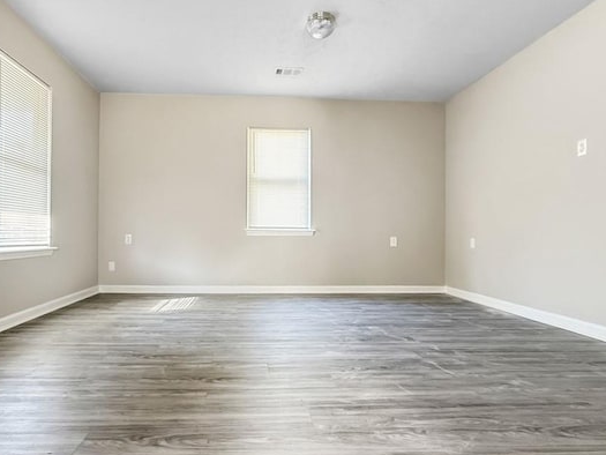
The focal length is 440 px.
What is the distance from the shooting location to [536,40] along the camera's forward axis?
3640mm

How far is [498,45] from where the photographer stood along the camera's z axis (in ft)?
12.3

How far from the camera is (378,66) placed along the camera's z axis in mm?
4221

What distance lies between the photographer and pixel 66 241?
13.9 feet

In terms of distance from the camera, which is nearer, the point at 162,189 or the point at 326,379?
the point at 326,379

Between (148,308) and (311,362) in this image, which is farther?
(148,308)

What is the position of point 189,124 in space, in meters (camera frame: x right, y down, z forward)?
(-1.35, -1.23, 5.18)

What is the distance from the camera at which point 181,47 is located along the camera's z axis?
3792mm

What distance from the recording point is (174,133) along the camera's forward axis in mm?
5164

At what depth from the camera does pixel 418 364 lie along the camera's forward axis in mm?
2392

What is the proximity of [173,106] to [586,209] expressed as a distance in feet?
14.1

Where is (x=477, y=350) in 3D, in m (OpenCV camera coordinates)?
(1.05, 0.74, 2.68)

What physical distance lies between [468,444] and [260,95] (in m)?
4.48

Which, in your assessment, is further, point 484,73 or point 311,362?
point 484,73

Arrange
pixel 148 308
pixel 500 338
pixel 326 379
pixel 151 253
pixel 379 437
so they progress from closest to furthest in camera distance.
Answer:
pixel 379 437 → pixel 326 379 → pixel 500 338 → pixel 148 308 → pixel 151 253

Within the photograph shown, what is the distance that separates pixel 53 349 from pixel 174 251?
2555mm

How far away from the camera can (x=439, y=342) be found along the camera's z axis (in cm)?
288

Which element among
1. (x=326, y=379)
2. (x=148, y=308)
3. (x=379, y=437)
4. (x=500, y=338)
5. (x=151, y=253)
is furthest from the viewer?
(x=151, y=253)

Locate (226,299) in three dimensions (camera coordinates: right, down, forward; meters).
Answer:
(-0.81, 0.77, 4.72)

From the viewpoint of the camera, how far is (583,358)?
253 centimetres

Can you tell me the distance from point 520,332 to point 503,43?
238 centimetres

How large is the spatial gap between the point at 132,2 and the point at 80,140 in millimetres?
2011

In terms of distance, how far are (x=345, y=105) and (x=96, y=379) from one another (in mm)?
4195
